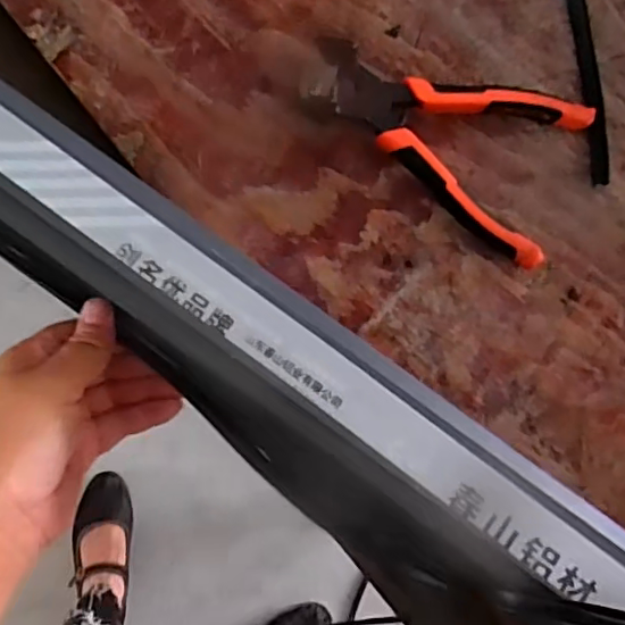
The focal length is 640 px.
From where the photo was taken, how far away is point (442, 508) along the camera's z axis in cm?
26.9

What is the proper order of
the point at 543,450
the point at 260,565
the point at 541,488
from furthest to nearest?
the point at 260,565 → the point at 543,450 → the point at 541,488

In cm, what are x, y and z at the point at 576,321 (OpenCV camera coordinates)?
(15.4, 0.5, 37.3)

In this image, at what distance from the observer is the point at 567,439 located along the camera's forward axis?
364 mm

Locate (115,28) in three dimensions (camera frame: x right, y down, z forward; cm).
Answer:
(-11.6, -16.7, 37.7)

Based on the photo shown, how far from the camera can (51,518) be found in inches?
11.72

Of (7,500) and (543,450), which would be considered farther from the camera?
(543,450)

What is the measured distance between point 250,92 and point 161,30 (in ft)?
0.212

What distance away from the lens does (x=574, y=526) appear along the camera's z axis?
27.0 centimetres

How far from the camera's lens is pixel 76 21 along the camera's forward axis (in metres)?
0.377

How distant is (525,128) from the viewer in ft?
1.268

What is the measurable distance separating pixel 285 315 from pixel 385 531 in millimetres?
117

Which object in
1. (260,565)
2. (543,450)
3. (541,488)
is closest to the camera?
(541,488)

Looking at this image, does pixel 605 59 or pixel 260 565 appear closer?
pixel 605 59

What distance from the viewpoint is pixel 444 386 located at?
0.362m

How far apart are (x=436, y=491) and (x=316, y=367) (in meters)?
0.072

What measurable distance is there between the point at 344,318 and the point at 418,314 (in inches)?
1.68

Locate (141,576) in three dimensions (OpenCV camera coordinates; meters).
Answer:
(-0.275, 0.425, 1.030)

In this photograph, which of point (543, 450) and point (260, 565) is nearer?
point (543, 450)

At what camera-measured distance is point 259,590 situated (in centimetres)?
104.9

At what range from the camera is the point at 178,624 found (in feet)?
3.371

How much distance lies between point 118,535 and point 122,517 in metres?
0.028

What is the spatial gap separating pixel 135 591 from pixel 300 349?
90.5 cm
